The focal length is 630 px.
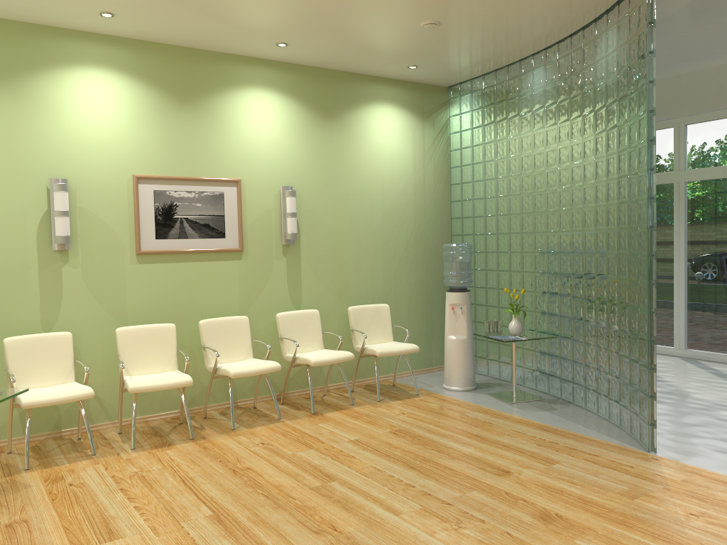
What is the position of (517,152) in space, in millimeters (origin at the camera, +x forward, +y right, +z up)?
(6496, 1586, 1242)

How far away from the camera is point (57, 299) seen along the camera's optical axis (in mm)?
5169

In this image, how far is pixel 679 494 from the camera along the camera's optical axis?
12.2ft

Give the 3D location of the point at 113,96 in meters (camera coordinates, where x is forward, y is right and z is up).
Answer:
(5.37, -2.13, 1.50)

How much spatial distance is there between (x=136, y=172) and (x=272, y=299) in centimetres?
174

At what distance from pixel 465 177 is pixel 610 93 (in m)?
2.38

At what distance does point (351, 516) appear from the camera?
3539 millimetres

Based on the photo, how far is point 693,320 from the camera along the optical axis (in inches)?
308

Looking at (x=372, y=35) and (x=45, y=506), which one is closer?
(x=45, y=506)

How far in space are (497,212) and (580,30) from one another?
79.6 inches

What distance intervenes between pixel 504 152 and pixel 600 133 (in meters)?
1.52

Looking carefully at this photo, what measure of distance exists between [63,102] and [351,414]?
3.59 m

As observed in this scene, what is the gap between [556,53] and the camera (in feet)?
19.2

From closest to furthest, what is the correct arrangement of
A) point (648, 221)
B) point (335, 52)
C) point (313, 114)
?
point (648, 221)
point (335, 52)
point (313, 114)

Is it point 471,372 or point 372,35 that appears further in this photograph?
point 471,372

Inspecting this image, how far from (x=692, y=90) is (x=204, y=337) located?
20.9ft

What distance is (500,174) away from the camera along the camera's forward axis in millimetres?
6755

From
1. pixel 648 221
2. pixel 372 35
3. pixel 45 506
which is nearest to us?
pixel 45 506

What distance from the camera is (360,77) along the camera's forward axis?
22.1ft

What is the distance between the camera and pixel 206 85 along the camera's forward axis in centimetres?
582

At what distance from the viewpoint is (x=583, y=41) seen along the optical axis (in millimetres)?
5452

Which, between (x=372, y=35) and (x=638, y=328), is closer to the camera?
(x=638, y=328)

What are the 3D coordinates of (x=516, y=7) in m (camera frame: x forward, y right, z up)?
(4.93, 1.20, 2.08)
